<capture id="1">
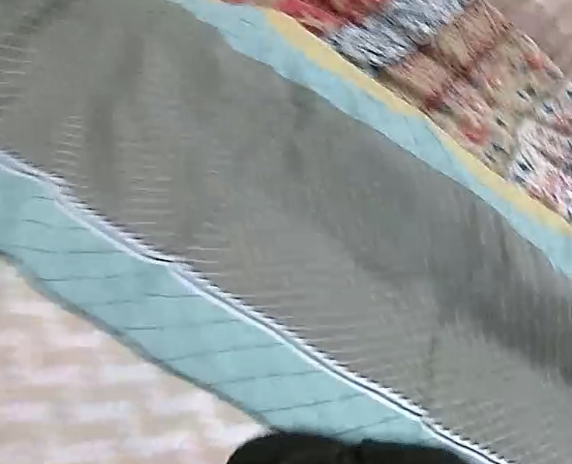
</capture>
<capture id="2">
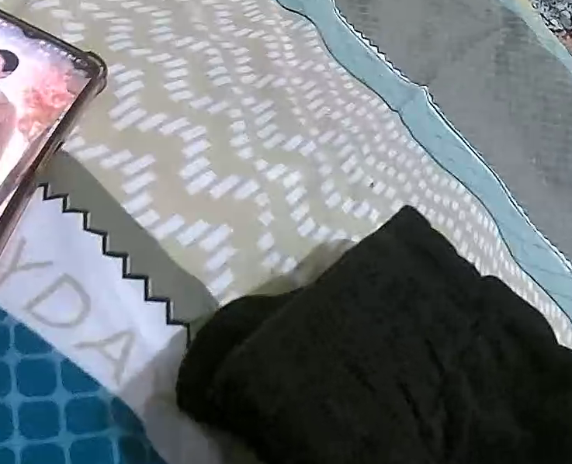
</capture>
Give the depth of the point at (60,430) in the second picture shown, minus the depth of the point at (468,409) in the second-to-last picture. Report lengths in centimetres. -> -33.5 centimeters
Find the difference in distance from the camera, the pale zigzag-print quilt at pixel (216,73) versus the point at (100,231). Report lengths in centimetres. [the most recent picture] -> About 10.5 centimeters
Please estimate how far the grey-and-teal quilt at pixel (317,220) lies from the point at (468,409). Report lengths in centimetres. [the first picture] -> About 21.3 centimeters
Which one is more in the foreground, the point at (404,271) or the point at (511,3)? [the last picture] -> The point at (404,271)
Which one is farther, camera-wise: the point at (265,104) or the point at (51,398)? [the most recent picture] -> The point at (265,104)
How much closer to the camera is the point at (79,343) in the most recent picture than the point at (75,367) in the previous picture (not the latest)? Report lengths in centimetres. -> 19.7 centimeters
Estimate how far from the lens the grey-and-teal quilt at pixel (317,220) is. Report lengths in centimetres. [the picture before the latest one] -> About 52.1 centimeters
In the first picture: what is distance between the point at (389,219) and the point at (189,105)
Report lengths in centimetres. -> About 21.3 centimeters
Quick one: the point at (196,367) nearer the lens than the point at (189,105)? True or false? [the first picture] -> True
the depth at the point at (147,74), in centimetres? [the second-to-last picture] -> About 52.6 centimeters
